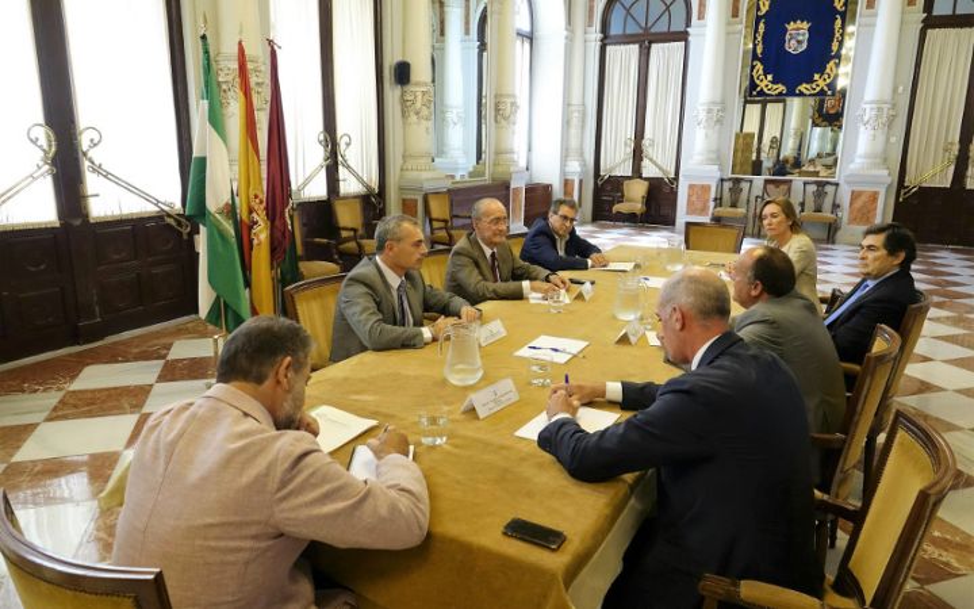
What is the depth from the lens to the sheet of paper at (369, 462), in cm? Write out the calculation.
Opposite edges: (350, 460), (413, 460)
True size parallel to the image plane ≈ 14.3 cm
Size in pixels = 413 - 350 = 63 px
Focal length ≈ 670 px
Depth = focal length * true size / size in pixels = 670 * 14.3 / 63 = 152.1 cm
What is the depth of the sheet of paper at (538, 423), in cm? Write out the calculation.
Opposite edges: (516, 430), (620, 415)
True size parallel to the image plane ≈ 28.0 cm
Size in pixels = sqrt((620 - 516)^2 + (430 - 415)^2) = 105 px
Depth = focal length * true size / size in pixels = 670 * 28.0 / 105 = 178.7 cm
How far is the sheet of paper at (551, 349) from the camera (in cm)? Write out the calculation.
Opposite edges: (514, 355), (588, 343)
True size parallel to the image plane ≈ 27.4 cm
Size in pixels = sqrt((588 - 514)^2 + (355 - 343)^2) = 75 px
Depth = focal length * true size / size in pixels = 670 * 27.4 / 75 = 244.8 cm
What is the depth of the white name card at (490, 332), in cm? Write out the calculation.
Opposite edges: (478, 338), (504, 326)
True size parallel to the image plane ≈ 10.9 cm
Size in pixels = sqrt((504 - 478)^2 + (338 - 326)^2) = 29 px
Depth = focal length * true size / size in pixels = 670 * 10.9 / 29 = 251.8 cm
